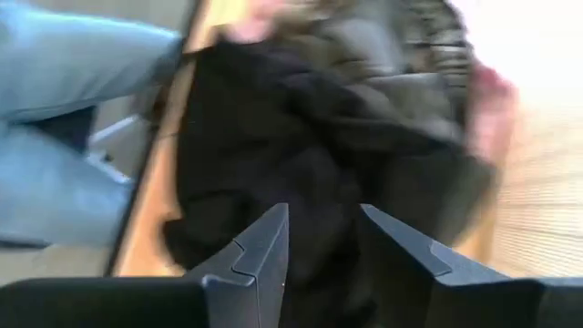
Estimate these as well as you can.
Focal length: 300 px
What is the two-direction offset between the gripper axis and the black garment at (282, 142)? Left: 22mm / down: 22mm.
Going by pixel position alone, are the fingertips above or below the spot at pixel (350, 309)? Above.
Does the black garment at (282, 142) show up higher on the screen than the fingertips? Yes.
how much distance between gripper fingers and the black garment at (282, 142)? Approximately 175mm.
